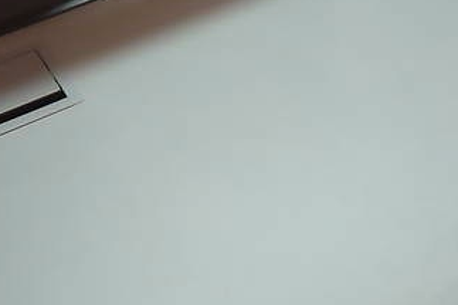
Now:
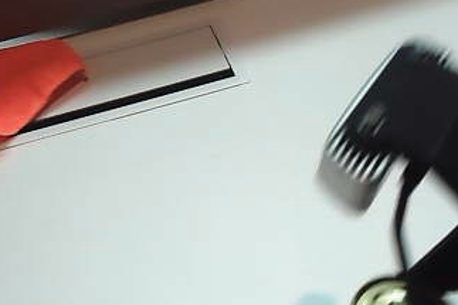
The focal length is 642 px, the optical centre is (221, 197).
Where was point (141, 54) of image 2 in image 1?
out of view
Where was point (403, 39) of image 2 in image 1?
[225, 41]
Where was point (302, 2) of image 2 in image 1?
[125, 16]
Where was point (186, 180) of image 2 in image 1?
[28, 209]
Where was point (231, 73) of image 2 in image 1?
[62, 94]
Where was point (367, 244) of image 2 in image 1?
[215, 242]
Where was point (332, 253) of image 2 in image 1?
[182, 256]
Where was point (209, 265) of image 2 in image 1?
[62, 291]
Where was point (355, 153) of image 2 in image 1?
moved
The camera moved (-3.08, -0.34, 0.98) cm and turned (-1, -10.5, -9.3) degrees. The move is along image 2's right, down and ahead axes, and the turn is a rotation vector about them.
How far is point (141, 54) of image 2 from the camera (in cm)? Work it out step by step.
In image 1: out of view, so can't triangulate
Estimated depth ≈ 69.6 cm
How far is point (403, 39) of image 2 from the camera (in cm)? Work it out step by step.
In image 1: (225, 41)
Lens distortion: small
Without the rotation = (225, 41) rotated by (1, 10.5, 9.3) degrees = (371, 38)
Parallax in x = 371 - 403 = -32 px
Pixels from centre = 371 - 221 = 150 px
Depth = (focal length · move right - pixels from centre · move ahead) / parallax = (642 · (-3.08) - 150 · 0.98) / (-32) = (-1977.36 - 147) / (-32) = -2124.36 / (-32) = 66.4 cm
